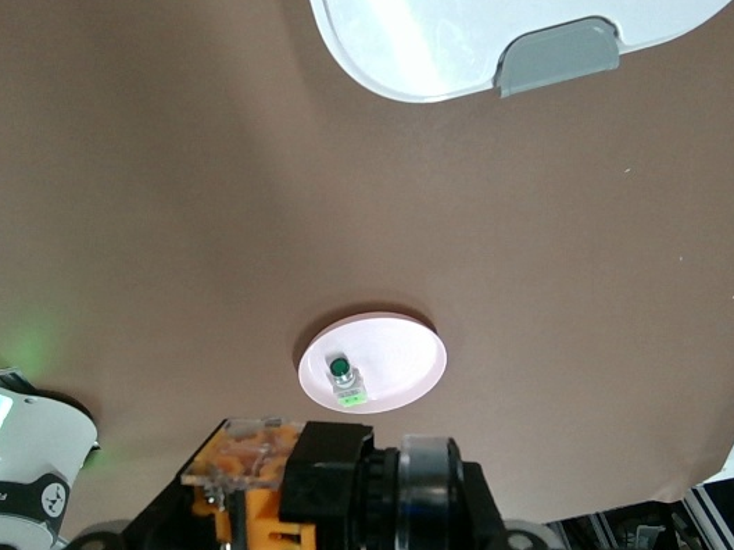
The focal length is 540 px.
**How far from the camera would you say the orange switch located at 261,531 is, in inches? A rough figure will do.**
It's roughly 5 in from the lens.

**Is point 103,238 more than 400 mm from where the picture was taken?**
Yes.

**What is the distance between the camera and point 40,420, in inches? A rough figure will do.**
It's roughly 24 in from the lens.

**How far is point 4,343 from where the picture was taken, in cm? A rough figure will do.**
I'd estimate 58 cm.

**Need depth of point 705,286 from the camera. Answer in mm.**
Maybe 665 mm.

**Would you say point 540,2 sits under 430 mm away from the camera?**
Yes.

